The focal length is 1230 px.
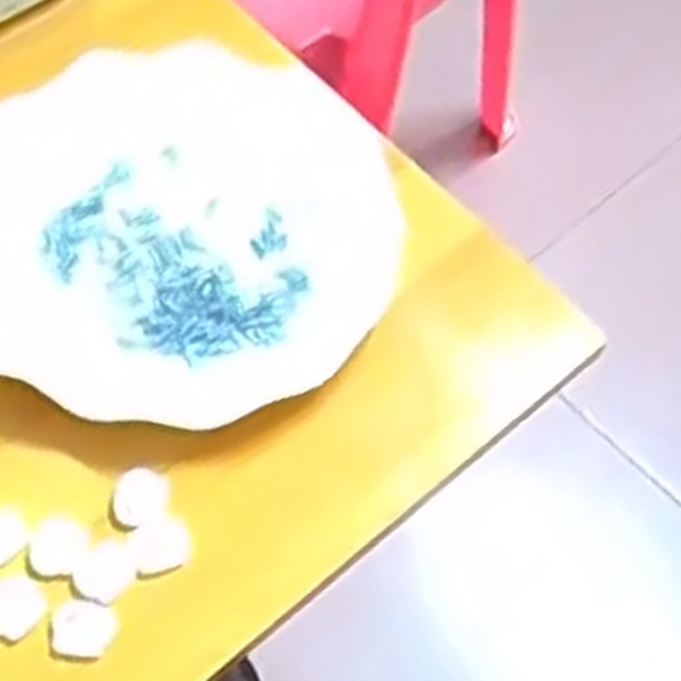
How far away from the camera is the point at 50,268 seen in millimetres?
514

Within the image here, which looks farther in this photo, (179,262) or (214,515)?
(214,515)

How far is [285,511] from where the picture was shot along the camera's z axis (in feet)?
2.012

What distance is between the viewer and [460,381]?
575mm

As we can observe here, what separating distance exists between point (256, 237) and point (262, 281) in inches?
0.85

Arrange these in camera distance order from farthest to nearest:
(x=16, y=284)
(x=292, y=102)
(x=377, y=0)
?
1. (x=377, y=0)
2. (x=292, y=102)
3. (x=16, y=284)

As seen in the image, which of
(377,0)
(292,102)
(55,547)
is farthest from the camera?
(377,0)

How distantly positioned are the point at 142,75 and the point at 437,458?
22.3 centimetres

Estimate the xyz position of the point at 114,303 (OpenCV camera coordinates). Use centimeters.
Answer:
(-9.5, -1.6, 51.2)

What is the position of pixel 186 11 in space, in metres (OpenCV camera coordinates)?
(-0.075, -0.160, 0.604)

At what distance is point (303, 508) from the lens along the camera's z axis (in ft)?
2.001

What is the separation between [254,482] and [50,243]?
0.164 meters

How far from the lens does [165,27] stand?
1.983 ft

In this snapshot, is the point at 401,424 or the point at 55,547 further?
the point at 401,424

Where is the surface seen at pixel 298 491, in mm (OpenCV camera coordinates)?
(-21, 75, 608)

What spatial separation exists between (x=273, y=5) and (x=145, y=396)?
47.1 cm

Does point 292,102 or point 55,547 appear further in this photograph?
point 292,102

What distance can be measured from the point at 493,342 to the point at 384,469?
8.4 centimetres

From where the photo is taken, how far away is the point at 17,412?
1.605ft

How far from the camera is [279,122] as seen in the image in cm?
55.4

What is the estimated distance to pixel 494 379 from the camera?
1.863 feet

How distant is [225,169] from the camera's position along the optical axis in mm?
547

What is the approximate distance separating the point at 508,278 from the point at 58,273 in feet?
0.646
